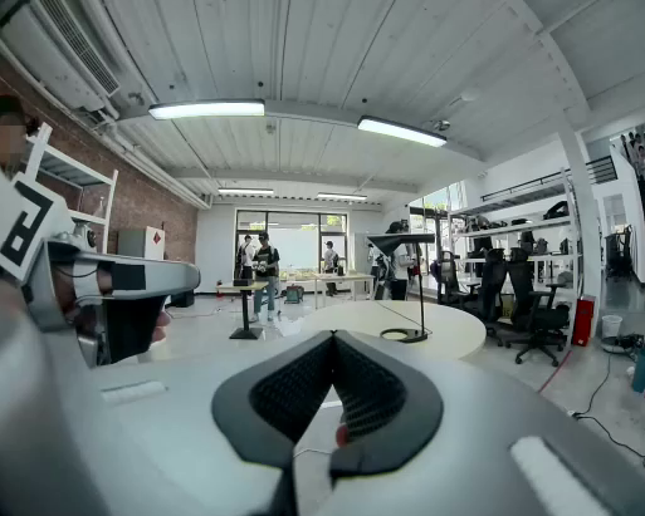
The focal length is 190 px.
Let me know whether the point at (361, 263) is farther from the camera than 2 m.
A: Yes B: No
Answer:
A
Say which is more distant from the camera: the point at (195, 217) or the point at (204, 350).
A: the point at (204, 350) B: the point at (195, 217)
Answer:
B
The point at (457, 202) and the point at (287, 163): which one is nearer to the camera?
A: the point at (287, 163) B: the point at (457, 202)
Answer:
A
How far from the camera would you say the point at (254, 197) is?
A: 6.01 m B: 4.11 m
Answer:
B
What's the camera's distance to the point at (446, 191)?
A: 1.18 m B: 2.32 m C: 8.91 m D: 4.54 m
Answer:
D
